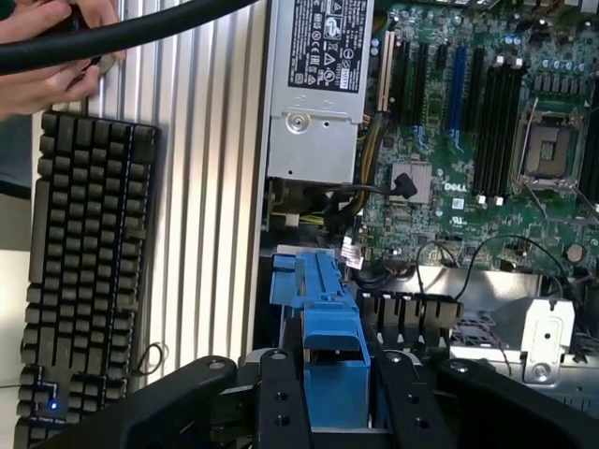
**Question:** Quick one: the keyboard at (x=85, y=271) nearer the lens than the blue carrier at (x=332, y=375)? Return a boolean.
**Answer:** False

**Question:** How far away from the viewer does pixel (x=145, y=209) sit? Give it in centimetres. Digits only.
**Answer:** 41.3

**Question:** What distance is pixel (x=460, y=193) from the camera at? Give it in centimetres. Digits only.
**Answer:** 42.3

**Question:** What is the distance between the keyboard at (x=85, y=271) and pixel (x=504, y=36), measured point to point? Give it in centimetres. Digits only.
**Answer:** 53.2

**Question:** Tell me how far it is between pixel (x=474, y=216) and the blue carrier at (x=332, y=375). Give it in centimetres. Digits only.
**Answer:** 37.4

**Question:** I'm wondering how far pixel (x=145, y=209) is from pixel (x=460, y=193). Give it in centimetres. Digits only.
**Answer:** 35.9

